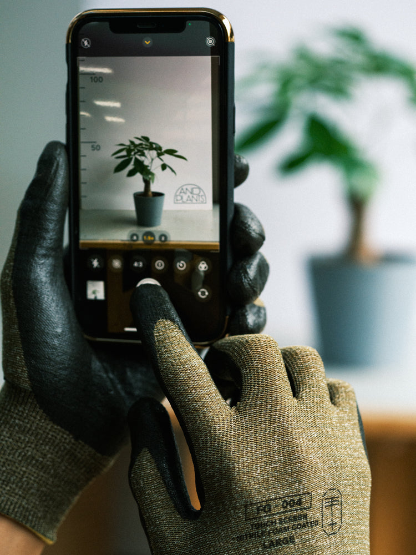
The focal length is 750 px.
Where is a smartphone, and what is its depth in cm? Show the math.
Position in the image: (150, 164)
Opposite edges: (136, 338), (150, 11)
Apparent span = sqrt((150 - 136)^2 + (338 - 11)^2) = 327 px
Actual span: about 15.0 cm
Depth = focal length * actual span / apparent span = 750 * 15.0 / 327 = 34.4 cm
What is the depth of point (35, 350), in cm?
32.2
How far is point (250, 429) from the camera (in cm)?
28.0
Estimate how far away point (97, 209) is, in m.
0.35
